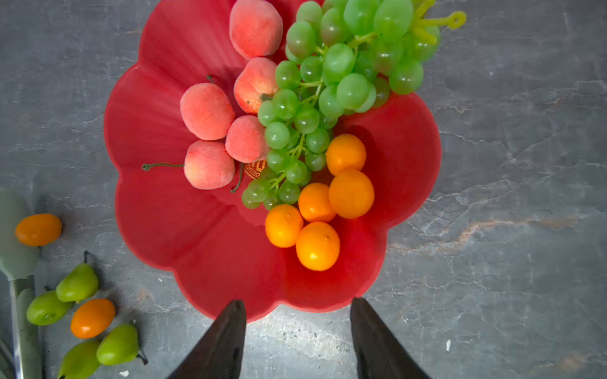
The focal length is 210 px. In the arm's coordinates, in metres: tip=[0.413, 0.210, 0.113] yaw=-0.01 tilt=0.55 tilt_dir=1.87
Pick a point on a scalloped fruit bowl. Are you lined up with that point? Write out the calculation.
Scalloped fruit bowl: at (157, 213)
Going straight down, the gripper lands at: (313, 269)
Gap right in the picture ≈ -0.138 m
Gap up in the picture ≈ 0.035 m
Picture right, in the arm's axes = (cos(yaw), sin(yaw)) = (cos(-0.01), sin(-0.01)) = (1.000, -0.010)
Picture up, in the arm's axes = (-sin(yaw), cos(yaw)) = (0.010, 1.000)
Move = gap right · picture right + gap up · picture up = -0.138 · (1.000, -0.010) + 0.035 · (0.010, 1.000) = (-0.138, 0.036) m
Target = tip + move = (0.413, 0.210) + (-0.138, 0.036) = (0.275, 0.246) m
Distance to move = √((-0.138)² + 0.036²) = 0.143 m
Lined up (within 0.02 m)? 0.143 ≥ 0.02, so no
